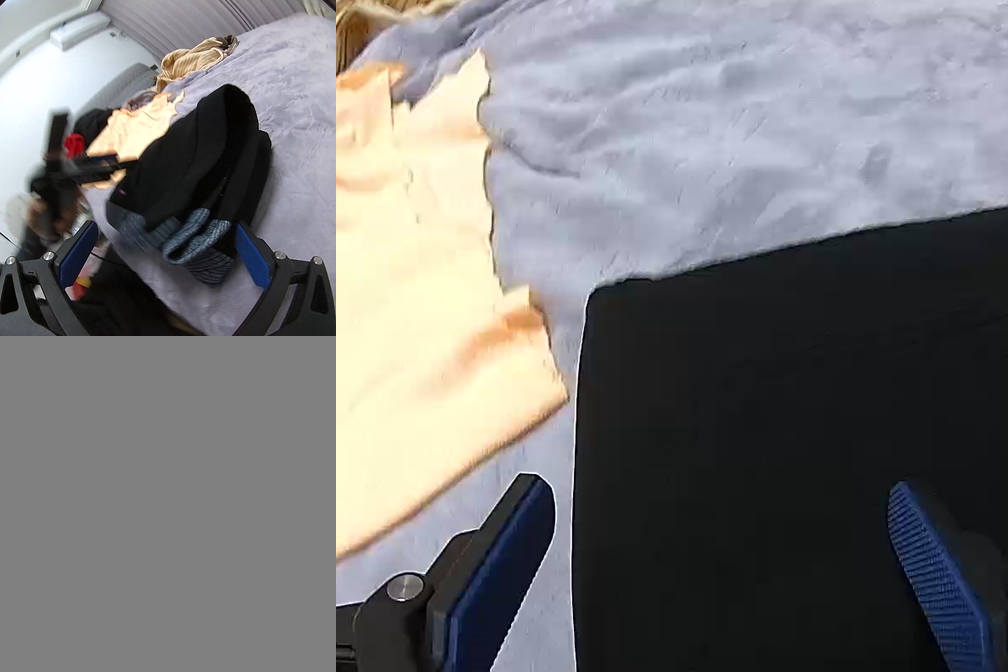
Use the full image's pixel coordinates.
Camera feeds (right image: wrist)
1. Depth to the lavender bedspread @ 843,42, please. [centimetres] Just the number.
32.0
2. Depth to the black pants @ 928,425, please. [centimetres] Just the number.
15.0
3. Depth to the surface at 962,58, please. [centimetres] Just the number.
28.0
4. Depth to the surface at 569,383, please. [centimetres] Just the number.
23.9
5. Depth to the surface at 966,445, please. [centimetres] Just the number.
14.2
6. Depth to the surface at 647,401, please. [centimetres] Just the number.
19.0
